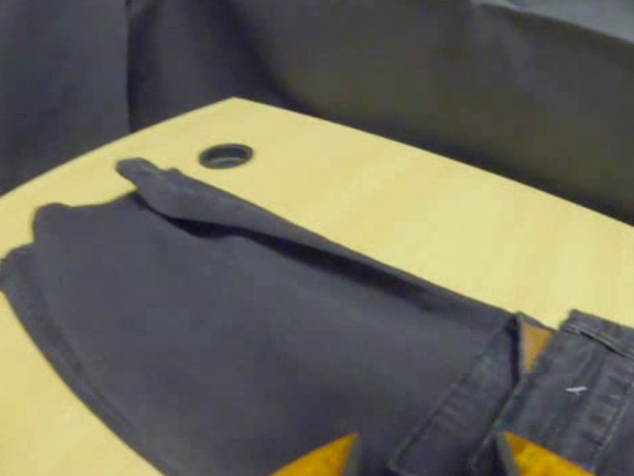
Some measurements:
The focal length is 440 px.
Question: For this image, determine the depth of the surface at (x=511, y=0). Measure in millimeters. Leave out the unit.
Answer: 331

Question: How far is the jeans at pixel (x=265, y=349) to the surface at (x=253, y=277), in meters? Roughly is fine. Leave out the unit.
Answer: 0.06

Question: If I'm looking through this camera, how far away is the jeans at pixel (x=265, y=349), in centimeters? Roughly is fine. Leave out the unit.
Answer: 20

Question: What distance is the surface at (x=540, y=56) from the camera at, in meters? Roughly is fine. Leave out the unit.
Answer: 0.34

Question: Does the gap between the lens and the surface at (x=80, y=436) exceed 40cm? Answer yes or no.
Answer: No

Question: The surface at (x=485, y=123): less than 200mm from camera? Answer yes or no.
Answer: No

